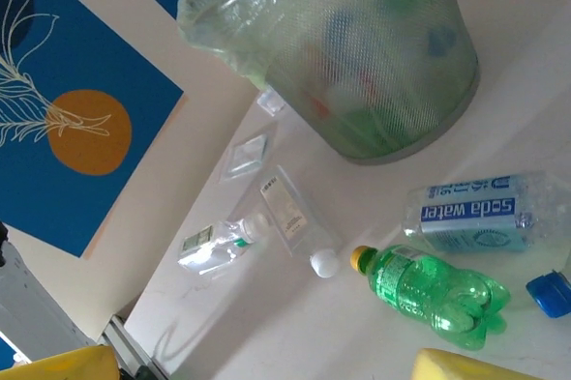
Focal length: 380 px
Wedging a spacer between the green bottle at pixel [460, 302] and the yellow cap at pixel [356, 253], should it be placed just left or right of the yellow cap at pixel [356, 253] in the image?
right

If a cursor that belongs on the labelled bottle at pixel [305, 237] sat on the green bottle at pixel [460, 302] instead, which way would it be off, left or right?
right

